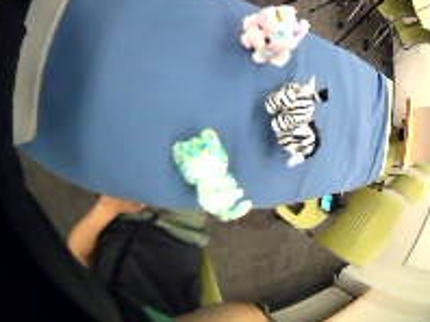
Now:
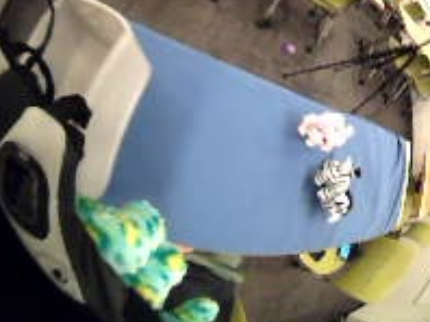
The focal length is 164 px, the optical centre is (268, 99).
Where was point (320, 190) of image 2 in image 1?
[273, 119]
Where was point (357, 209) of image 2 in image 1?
[328, 149]
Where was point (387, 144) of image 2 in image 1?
[366, 76]
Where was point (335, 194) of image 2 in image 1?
[293, 125]
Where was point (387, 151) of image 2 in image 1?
[366, 84]
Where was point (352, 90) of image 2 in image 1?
[330, 33]
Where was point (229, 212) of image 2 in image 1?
[148, 149]
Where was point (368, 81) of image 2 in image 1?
[347, 24]
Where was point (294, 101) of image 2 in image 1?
[236, 4]
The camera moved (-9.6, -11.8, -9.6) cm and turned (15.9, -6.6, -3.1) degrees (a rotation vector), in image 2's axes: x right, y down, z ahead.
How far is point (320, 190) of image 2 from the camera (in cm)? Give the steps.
In image 1: (273, 119)
Lens distortion: too large to triangulate
Estimated depth ≈ 41.9 cm
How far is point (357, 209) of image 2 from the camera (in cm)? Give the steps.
In image 1: (328, 149)
Lens distortion: too large to triangulate
Estimated depth ≈ 47.2 cm
